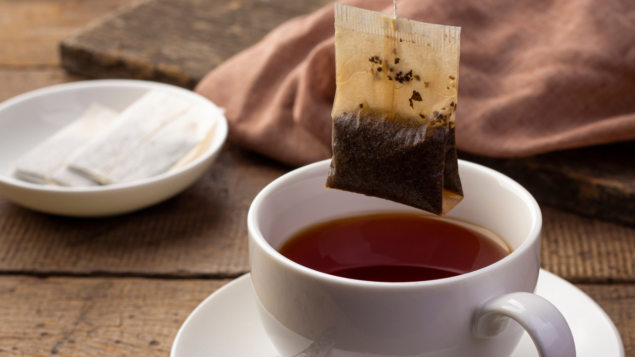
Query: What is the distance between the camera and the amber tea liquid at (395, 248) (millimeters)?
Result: approx. 318 millimeters
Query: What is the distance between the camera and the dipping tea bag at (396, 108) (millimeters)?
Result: approx. 265 millimeters
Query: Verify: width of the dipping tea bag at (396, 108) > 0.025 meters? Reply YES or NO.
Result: YES
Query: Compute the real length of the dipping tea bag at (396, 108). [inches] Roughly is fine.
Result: approx. 2 inches
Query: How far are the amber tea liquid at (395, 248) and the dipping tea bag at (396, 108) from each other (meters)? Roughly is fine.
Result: approx. 0.07 meters
